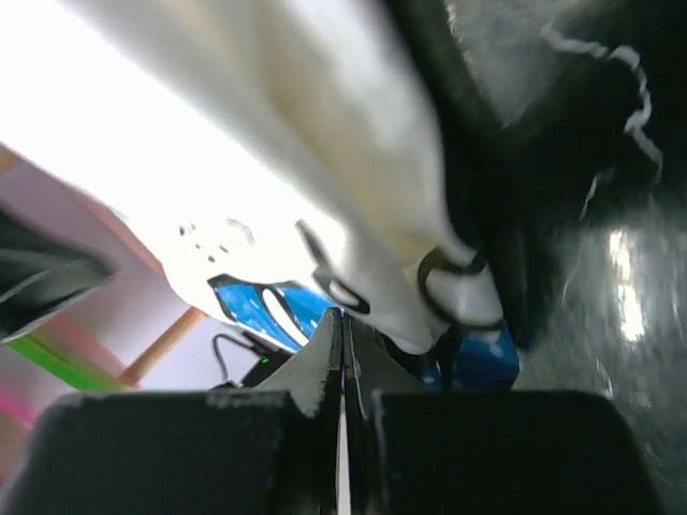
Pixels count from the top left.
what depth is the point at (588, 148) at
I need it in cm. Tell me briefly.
The distance between the lens and the point at (588, 148) is 7.5 cm.
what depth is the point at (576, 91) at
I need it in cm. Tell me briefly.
The distance between the lens and the point at (576, 91) is 6.9 cm.
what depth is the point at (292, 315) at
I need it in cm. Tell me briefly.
The distance between the lens and the point at (292, 315) is 18.8 cm.
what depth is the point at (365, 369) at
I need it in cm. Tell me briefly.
The distance between the lens and the point at (365, 369) is 8.9 cm.
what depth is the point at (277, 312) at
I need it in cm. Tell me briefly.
The distance between the lens and the point at (277, 312) is 19.7 cm.
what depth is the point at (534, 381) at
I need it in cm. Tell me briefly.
The distance between the lens and the point at (534, 381) is 15.4 cm.
